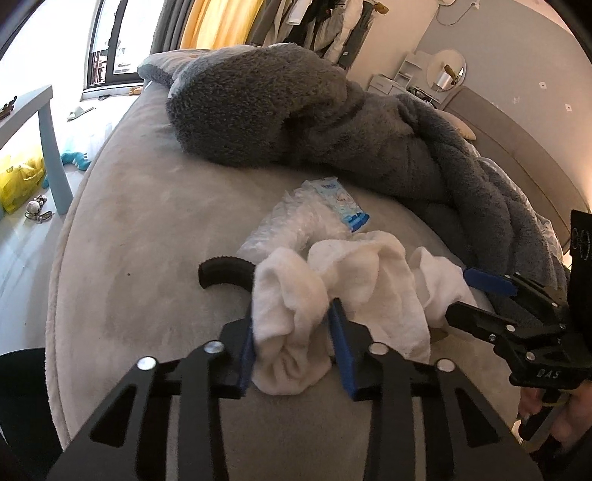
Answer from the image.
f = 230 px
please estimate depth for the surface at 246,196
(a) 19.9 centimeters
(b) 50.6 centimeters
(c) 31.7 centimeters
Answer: (a) 19.9 centimeters
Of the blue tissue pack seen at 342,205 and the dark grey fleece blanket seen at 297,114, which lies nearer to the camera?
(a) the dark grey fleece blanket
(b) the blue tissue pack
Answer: (a) the dark grey fleece blanket
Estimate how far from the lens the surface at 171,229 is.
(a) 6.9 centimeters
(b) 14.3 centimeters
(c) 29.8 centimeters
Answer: (b) 14.3 centimeters
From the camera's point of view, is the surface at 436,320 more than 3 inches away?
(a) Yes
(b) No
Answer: (a) Yes
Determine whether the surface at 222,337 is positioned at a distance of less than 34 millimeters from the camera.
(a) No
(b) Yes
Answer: (a) No
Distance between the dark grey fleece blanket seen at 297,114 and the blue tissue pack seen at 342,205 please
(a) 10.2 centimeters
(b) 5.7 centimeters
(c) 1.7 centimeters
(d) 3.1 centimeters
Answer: (a) 10.2 centimeters
